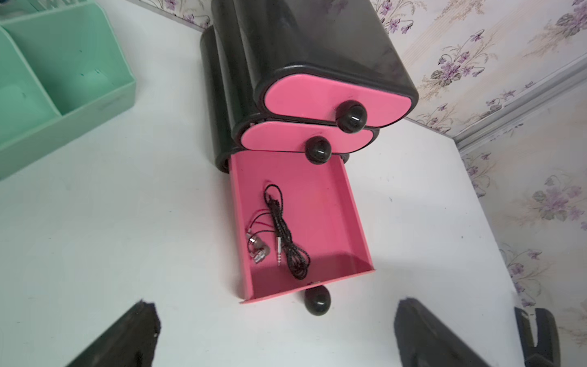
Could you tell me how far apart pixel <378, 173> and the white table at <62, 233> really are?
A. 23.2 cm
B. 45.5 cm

B

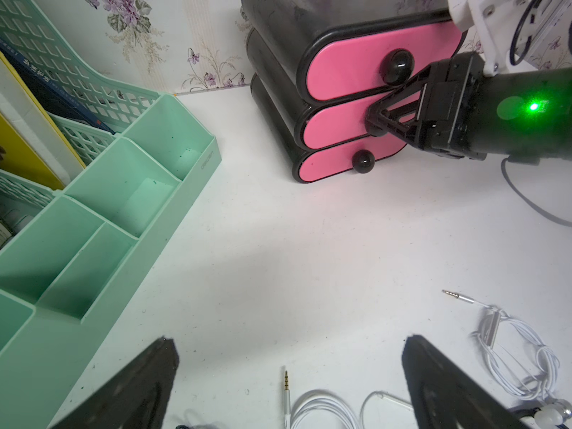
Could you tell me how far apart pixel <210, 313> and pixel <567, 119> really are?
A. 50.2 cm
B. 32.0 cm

B

